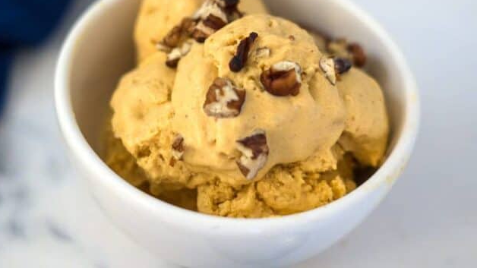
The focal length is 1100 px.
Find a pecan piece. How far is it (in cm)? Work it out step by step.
Pixel: (252, 153)
Edges: (247, 178), (258, 128)
Span in pixels = sqrt((258 - 247)^2 + (178 - 128)^2) = 51 px
Real span ≈ 1.4 cm
Depth = focal length * real span / span in pixels = 1100 * 1.4 / 51 = 30.2 cm
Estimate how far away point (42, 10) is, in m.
0.429
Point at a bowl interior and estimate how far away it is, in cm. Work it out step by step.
Pixel: (282, 1)
Edges: (74, 55), (380, 33)
Span in pixels = sqrt((380 - 74)^2 + (55 - 33)^2) = 307 px
Real span ≈ 10.4 cm
Depth = focal length * real span / span in pixels = 1100 * 10.4 / 307 = 37.3 cm
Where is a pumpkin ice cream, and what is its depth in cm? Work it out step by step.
Pixel: (239, 104)
Edges: (139, 54), (376, 165)
Span in pixels = sqrt((376 - 139)^2 + (165 - 54)^2) = 262 px
Real span ≈ 7.7 cm
Depth = focal length * real span / span in pixels = 1100 * 7.7 / 262 = 32.3 cm
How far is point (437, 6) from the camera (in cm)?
45.4
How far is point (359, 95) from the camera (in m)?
0.333
